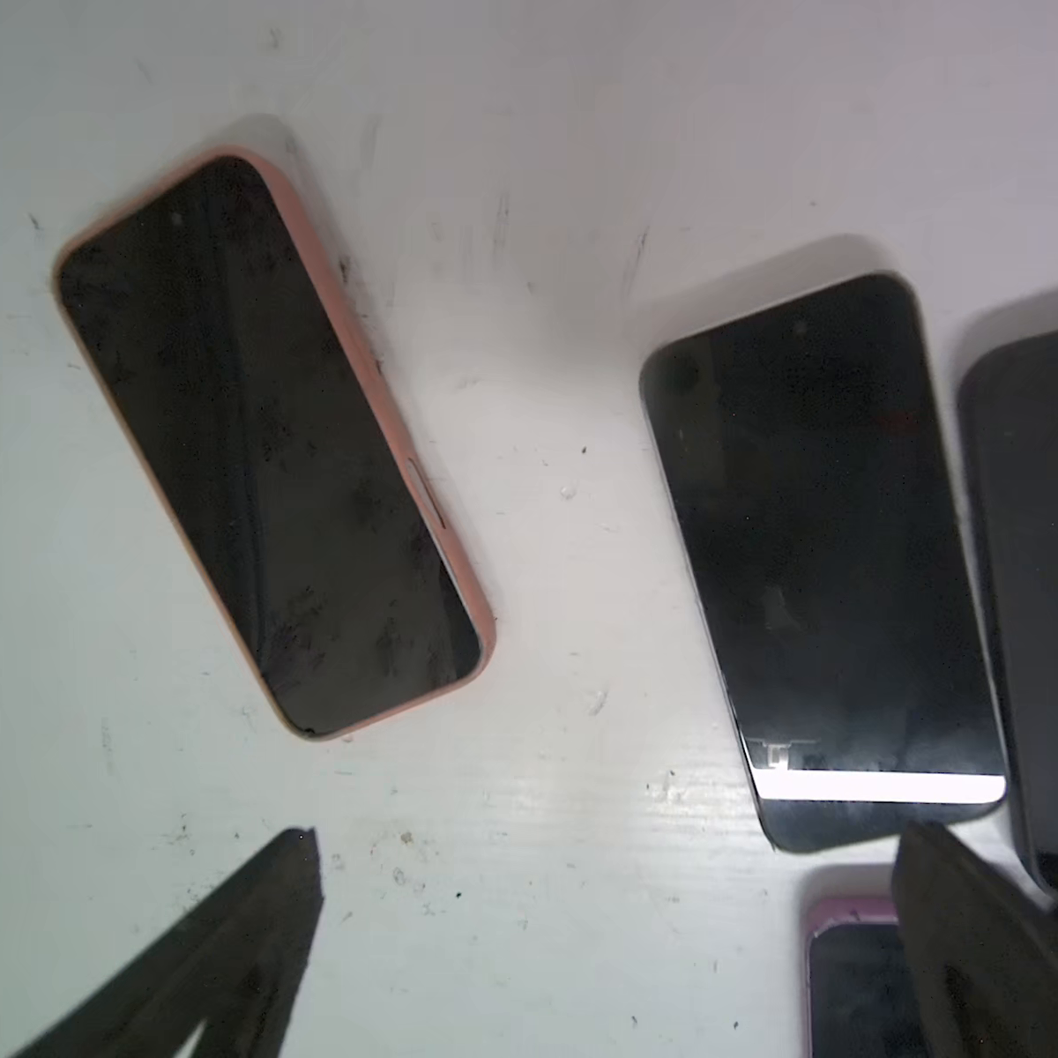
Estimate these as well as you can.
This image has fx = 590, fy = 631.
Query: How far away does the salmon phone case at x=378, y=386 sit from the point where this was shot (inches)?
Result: 6.5 inches.
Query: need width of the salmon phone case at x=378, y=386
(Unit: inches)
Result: 3.0 inches.
